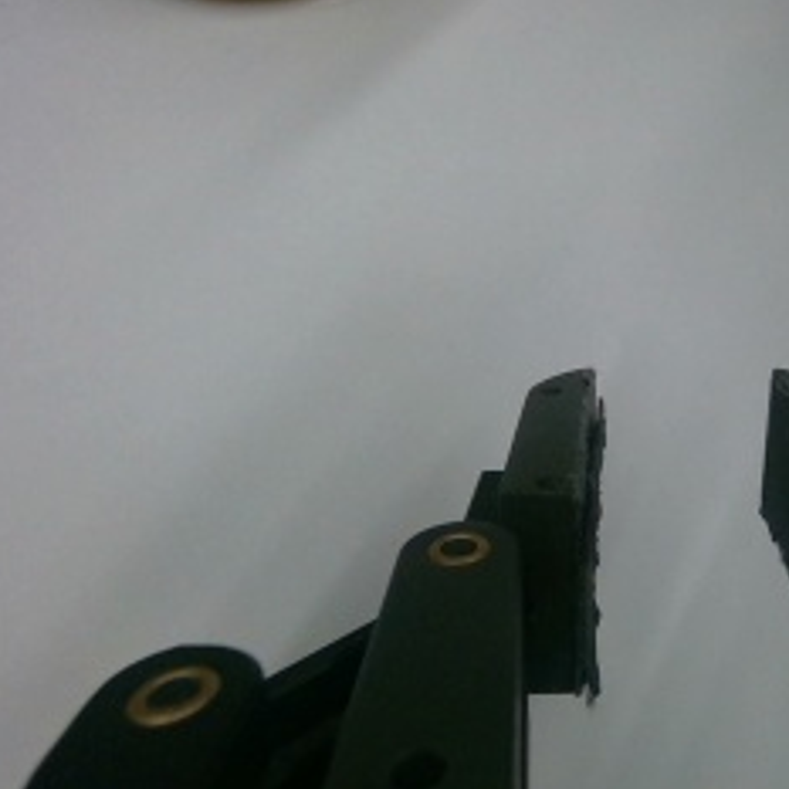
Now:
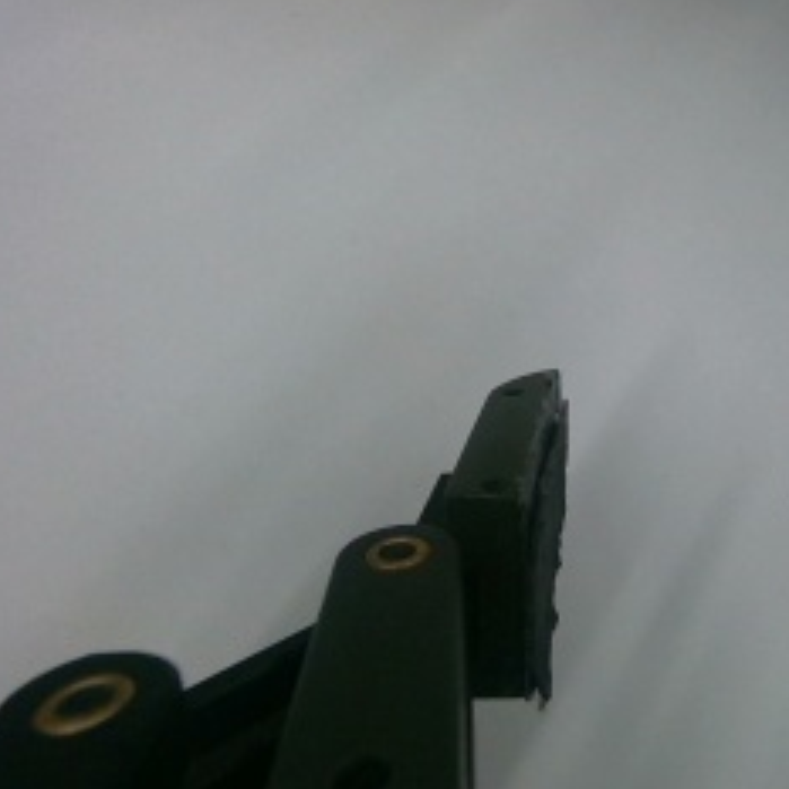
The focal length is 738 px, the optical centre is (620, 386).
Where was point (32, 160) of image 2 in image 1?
out of view
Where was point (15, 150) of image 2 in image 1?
out of view
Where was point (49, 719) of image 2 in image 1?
on the gripper
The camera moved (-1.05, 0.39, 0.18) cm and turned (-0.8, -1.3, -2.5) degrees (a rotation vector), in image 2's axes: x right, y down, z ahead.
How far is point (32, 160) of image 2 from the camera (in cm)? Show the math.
In image 1: out of view, so can't triangulate
Depth by eye ~ 19.8 cm
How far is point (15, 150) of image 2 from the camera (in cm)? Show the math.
In image 1: out of view, so can't triangulate
Depth by eye ~ 19.9 cm
